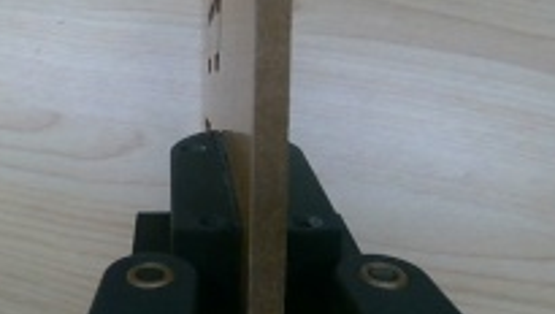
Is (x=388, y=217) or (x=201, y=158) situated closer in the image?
(x=201, y=158)

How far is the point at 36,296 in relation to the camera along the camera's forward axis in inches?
8.09

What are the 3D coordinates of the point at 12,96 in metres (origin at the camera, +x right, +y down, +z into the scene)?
(-0.102, -0.023, 0.213)

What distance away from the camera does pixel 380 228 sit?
0.217 meters

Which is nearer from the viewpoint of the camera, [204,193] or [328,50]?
[204,193]

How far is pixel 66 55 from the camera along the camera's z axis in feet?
0.711

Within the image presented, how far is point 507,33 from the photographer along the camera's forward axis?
0.752ft

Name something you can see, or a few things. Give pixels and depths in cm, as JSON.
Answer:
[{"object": "wooden board", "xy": [258, 25], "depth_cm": 6.7}]

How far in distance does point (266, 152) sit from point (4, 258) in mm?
174

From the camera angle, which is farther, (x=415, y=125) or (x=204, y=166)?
(x=415, y=125)

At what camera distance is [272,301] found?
0.071 meters

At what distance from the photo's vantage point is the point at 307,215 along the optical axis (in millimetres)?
83

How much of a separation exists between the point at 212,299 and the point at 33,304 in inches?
5.95

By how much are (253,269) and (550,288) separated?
0.180 meters

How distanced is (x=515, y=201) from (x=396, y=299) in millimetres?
164

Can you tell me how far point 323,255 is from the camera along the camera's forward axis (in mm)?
80

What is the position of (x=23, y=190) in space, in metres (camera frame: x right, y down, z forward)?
(-0.096, 0.013, 0.210)

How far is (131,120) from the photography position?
21.6 cm
